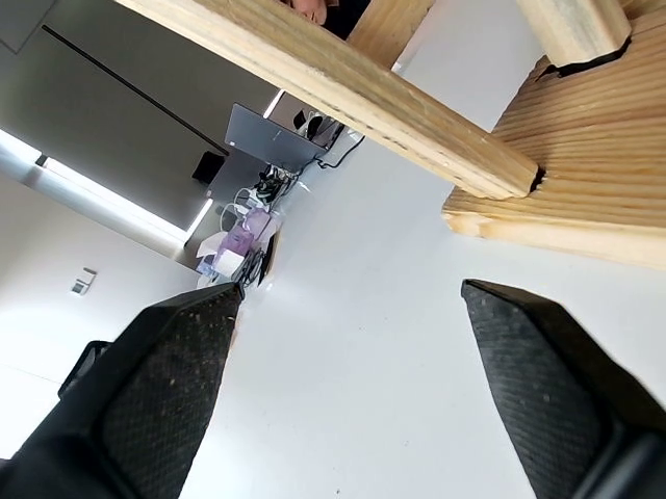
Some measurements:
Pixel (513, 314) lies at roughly 7.1 cm from the camera.
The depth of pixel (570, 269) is 15.2 cm.
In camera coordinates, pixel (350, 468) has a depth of 19.6 cm.
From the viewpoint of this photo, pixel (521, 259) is 17.9 cm away.
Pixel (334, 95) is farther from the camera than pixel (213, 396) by 4.4 cm.
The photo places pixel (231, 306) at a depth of 9.1 cm.
